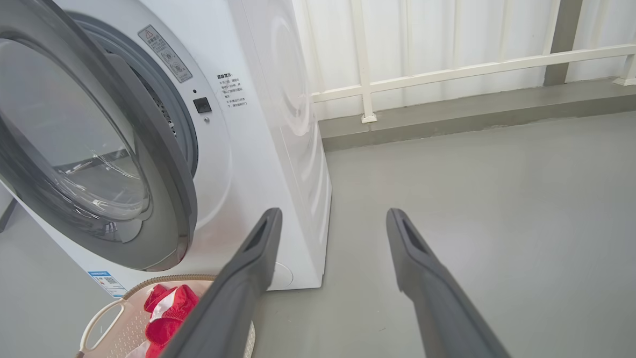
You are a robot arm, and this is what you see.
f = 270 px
The estimated depth of the point at (499, 100) from the camera is 1.27 metres.
The point at (115, 38) appears at a camera distance of 0.39 metres.
Of the two, the point at (249, 77) and the point at (387, 48), the farther is the point at (387, 48).
